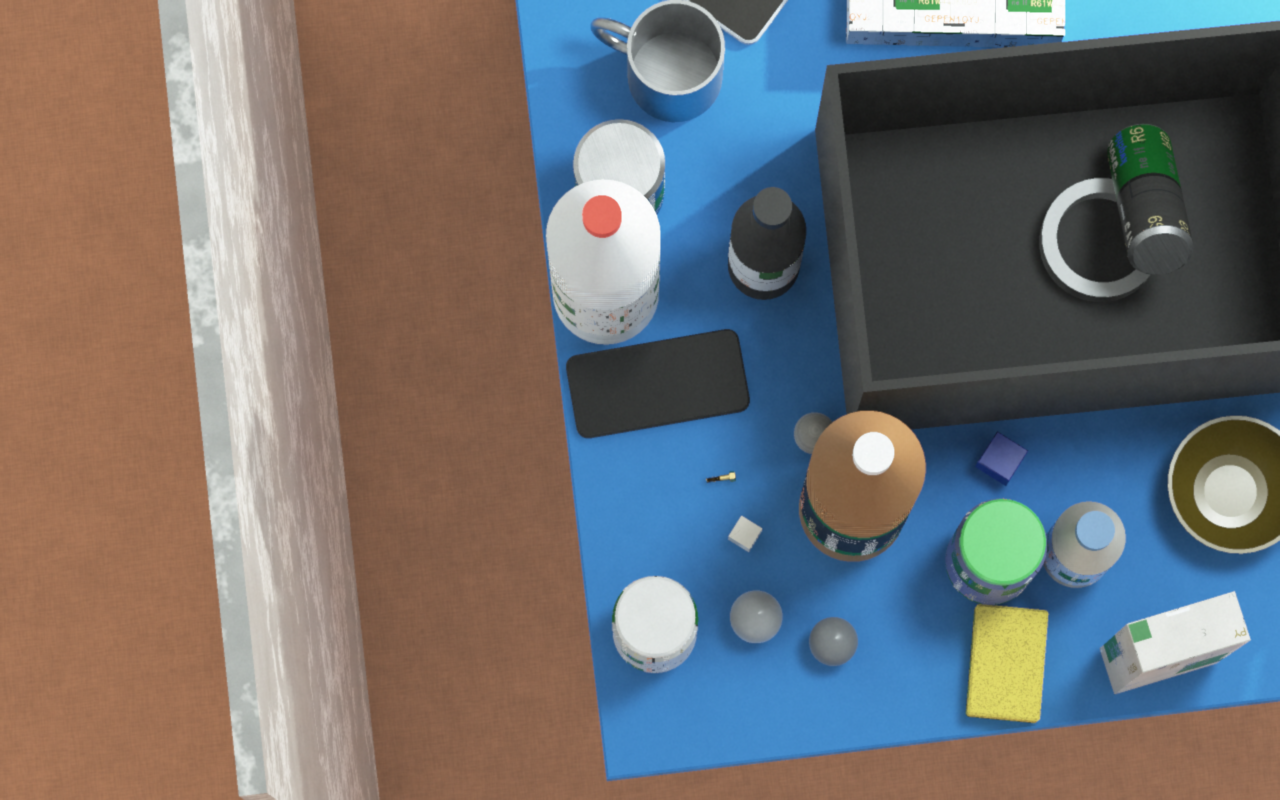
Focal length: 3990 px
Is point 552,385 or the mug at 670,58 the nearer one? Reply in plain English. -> The mug at 670,58 sits closer.
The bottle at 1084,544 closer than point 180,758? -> yep
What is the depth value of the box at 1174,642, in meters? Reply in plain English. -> 3.07 m from the camera.
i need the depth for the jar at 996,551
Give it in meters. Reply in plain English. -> I'd estimate 3.14 m.
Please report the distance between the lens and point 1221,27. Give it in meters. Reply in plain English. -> Close to 3.12 m.
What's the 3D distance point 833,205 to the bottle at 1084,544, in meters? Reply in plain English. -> Close to 0.34 m.
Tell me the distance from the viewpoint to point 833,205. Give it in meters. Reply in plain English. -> Its depth is about 3.19 m.
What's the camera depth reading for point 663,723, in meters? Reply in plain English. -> Roughly 3.25 m.
